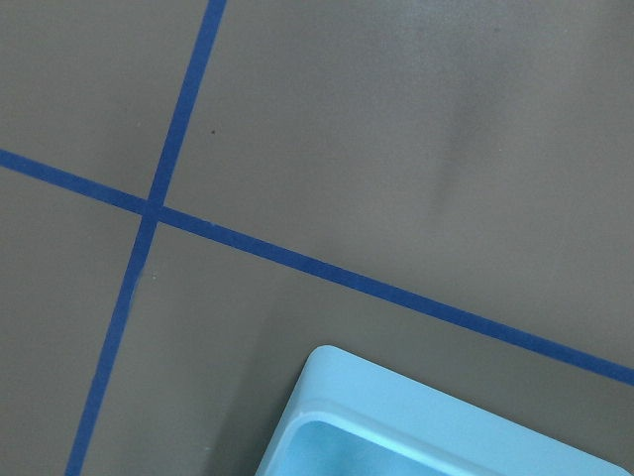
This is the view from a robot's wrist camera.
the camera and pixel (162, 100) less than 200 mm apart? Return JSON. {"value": false}
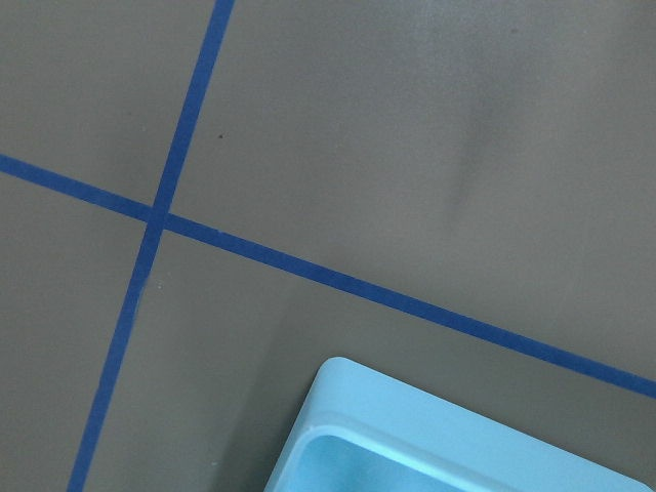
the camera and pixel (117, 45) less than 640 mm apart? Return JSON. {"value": true}
